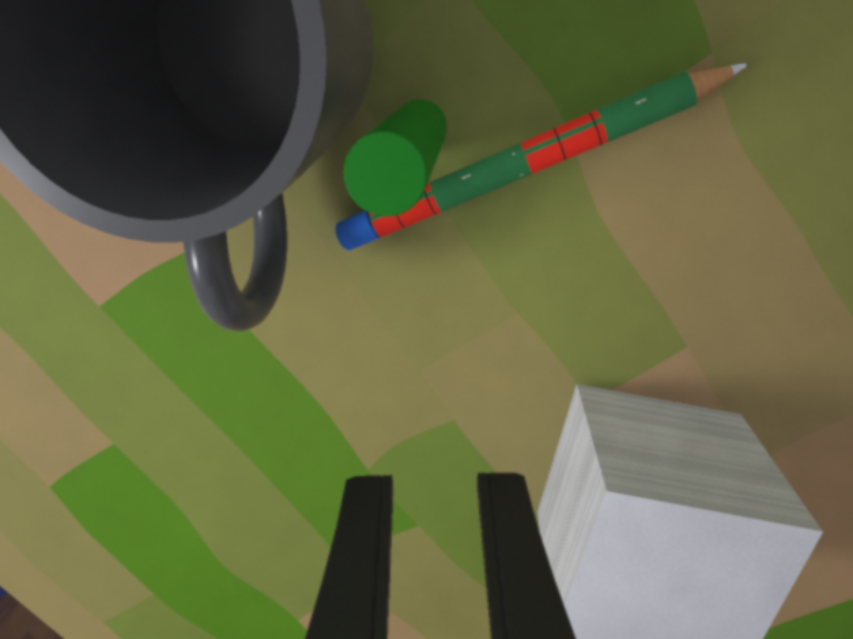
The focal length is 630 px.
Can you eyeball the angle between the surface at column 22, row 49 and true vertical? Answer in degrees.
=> 2 degrees
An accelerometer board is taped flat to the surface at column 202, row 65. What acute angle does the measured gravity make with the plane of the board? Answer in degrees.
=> 90 degrees
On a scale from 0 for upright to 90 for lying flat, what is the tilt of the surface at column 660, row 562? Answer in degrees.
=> 90 degrees
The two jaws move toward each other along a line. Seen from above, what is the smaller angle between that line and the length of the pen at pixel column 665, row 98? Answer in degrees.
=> 22 degrees
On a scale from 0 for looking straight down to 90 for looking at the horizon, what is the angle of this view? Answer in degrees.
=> 24 degrees
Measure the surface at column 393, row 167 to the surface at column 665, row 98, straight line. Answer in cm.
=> 9.6 centimeters
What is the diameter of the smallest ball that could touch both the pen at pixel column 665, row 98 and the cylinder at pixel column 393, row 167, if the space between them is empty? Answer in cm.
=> 0.8 centimeters
